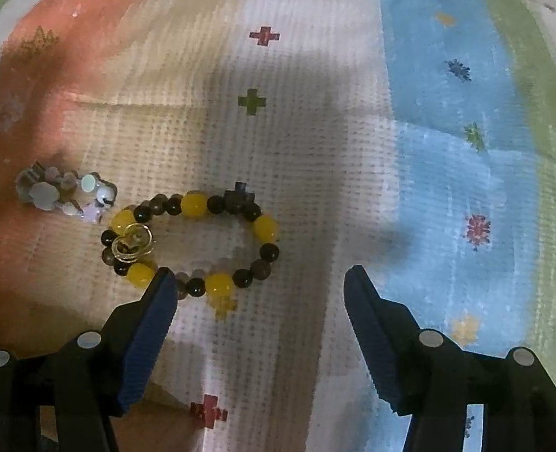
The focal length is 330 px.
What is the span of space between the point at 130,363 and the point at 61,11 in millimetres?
296

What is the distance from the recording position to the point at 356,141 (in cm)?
17.7

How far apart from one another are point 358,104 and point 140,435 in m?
0.202

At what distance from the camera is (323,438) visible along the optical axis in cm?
14.4

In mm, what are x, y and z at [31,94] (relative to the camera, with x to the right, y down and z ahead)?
(-184, -93, 184)

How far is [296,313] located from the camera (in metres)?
0.160

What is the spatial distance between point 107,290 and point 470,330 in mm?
201

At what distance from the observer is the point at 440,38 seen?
203mm

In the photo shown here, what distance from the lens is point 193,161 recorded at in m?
0.178

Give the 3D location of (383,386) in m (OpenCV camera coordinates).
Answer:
(0.028, 0.043, 0.078)

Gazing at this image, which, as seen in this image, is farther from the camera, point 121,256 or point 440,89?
point 440,89

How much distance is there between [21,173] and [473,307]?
11.37 inches

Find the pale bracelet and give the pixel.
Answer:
(63, 191)

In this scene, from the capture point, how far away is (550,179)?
18.1 centimetres

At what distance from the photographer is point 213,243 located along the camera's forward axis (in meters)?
0.169

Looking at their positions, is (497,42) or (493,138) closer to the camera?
(493,138)

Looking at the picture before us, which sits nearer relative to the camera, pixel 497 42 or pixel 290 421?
pixel 290 421

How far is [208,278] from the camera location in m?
0.161
